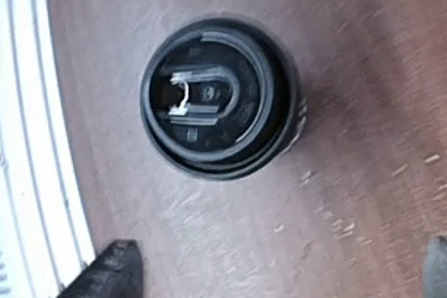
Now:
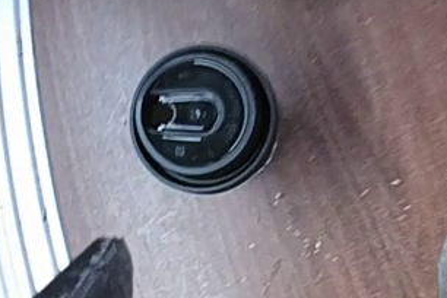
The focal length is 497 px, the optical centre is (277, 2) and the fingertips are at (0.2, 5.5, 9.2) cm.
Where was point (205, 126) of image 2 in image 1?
[219, 107]
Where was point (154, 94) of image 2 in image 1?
[163, 73]
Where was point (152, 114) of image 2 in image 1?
[162, 96]
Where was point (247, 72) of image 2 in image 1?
[263, 46]
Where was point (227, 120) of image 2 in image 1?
[242, 100]
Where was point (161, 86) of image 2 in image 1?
[171, 65]
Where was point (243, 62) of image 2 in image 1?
[258, 35]
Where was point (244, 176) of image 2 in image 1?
[265, 158]
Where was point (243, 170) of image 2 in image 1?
[262, 153]
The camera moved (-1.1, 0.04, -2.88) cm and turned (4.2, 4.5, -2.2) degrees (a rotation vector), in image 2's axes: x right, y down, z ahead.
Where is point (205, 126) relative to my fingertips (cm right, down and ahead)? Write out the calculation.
Same point in image 1: (219, 107)
Lens distortion: small
Corrected for the turn = (219, 107) rotated by (-4.2, -4.5, 2.2) degrees = (173, 144)
Shift in x = 173 - 205 = -32 px
Pixels from centre = 173 - 277 = -104 px
Depth = (focal length × move right - pixels from centre × move ahead) / shift = (497 × (-1.1) - (-104) × (-2.88)) / (-32) = (-546.7 - 299.52) / (-32) = -846.22 / (-32) = 26.4 cm
Right of the camera ≈ -4.0 cm
Down from the camera ≈ 6.8 cm
Offset = (right, down, depth) - fingertips = (-4.0, 6.8, 26.4) - (0.2, 5.5, 9.2) = (-4.2, 1.3, 17.2) cm
Would the fingertips close on that exact spot? no
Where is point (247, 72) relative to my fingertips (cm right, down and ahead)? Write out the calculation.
Same point in image 1: (263, 46)
Lens distortion: small
Corrected for the turn = (263, 46) rotated by (-4.2, -4.5, 2.2) degrees = (221, 82)
Shift in x = 221 - 247 = -26 px
Pixels from centre = 221 - 277 = -56 px
Depth = (focal length × move right - pixels from centre × move ahead) / shift = (497 × (-1.1) - (-56) × (-2.88)) / (-26) = (-546.7 - 161.28) / (-26) = -707.98 / (-26) = 27.2 cm
Right of the camera = (x - centre x) × depth / focal length = (247 - 277) × 27.2 / 497 = -1.6 cm
Down from the camera = (y - centre y) × depth / focal length = (72 - 2) × 27.2 / 497 = 3.8 cm
Offset = (right, down, depth) - fingertips = (-1.6, 3.8, 27.2) - (0.2, 5.5, 9.2) = (-1.8, -1.7, 18.0) cm
Would the fingertips close on that exact spot? no
